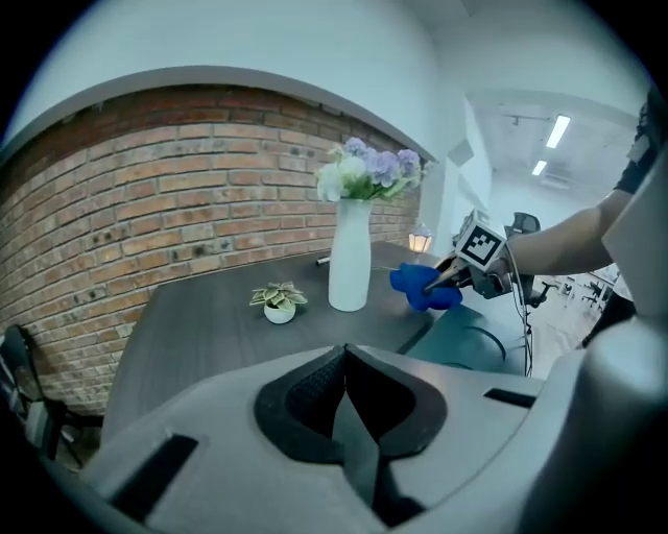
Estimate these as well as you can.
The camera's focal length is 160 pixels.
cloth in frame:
1.
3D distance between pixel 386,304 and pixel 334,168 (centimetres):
31.7
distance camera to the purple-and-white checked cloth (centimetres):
Not in view.
